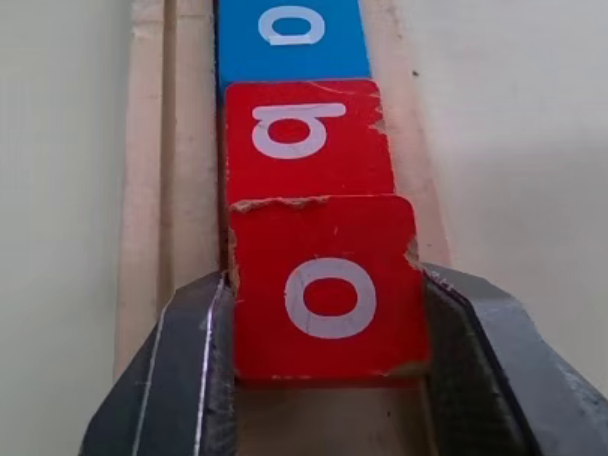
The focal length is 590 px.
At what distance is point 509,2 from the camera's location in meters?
0.149

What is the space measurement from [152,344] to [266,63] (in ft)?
0.227

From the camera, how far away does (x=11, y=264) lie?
0.107 m

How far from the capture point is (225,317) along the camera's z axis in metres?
0.084

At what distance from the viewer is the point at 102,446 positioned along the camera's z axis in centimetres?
5.8

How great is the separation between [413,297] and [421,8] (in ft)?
0.282

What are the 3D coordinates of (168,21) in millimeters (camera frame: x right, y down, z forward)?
(-31, -48, 136)

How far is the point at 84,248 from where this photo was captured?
0.359 feet

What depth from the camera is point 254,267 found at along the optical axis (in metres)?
0.092

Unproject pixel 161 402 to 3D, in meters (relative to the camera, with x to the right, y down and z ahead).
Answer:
(-0.016, 0.019, 0.063)

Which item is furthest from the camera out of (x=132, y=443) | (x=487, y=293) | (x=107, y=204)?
(x=107, y=204)

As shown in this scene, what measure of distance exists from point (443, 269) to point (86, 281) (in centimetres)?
6.3

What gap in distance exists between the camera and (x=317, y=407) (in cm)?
9.7

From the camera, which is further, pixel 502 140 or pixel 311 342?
pixel 502 140

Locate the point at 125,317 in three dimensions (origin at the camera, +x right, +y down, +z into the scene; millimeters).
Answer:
(-31, 16, 101)

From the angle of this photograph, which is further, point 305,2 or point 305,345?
point 305,2

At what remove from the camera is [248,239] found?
9.4 centimetres

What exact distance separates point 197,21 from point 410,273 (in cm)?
8.0

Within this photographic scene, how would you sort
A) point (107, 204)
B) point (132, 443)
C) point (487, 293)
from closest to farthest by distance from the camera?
point (132, 443) → point (487, 293) → point (107, 204)

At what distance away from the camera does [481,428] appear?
0.226ft

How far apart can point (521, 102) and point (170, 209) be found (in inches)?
3.16

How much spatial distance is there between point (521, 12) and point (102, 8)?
0.101 meters
